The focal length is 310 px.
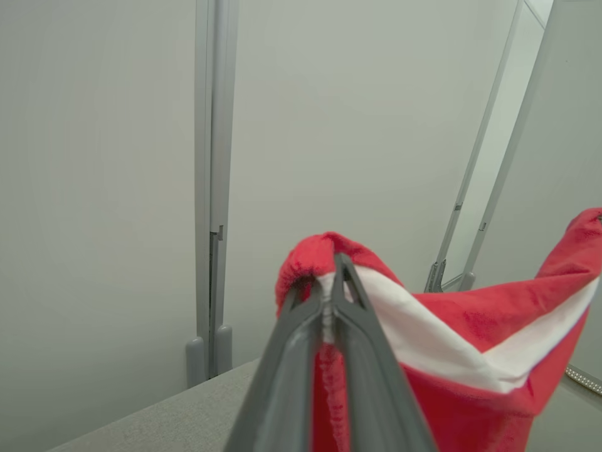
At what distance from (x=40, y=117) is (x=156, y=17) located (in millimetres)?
201

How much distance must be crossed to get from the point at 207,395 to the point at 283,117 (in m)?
0.492

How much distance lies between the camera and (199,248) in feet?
2.067

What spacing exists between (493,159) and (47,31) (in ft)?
3.993

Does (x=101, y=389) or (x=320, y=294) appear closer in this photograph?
(x=320, y=294)

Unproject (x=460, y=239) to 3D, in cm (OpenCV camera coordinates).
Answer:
(65.0, 5.6, 121.7)

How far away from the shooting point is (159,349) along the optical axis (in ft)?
2.170

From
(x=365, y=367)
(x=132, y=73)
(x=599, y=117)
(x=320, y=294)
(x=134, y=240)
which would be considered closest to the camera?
(x=365, y=367)

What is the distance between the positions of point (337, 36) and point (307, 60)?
3.38 inches

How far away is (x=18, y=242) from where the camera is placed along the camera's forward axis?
452 mm

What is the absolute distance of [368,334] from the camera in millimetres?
69

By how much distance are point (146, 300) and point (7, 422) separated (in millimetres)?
285

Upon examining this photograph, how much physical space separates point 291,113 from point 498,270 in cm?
94.1

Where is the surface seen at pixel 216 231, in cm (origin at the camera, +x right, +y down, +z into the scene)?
(-16.8, 1.1, 64.1)

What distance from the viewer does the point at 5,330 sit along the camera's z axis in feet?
1.587

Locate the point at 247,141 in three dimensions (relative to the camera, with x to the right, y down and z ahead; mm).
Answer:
(-101, -161, 600)

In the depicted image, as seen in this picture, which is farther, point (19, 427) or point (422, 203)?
point (422, 203)

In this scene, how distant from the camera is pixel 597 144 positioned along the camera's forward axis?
0.777 metres

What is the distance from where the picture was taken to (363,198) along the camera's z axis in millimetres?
853

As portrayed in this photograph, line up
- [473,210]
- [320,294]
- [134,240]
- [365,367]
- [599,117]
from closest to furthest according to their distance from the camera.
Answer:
[365,367]
[320,294]
[134,240]
[599,117]
[473,210]

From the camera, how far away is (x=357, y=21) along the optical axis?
621 mm

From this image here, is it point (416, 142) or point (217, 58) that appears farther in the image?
point (416, 142)

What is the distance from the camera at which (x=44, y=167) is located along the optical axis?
437 millimetres
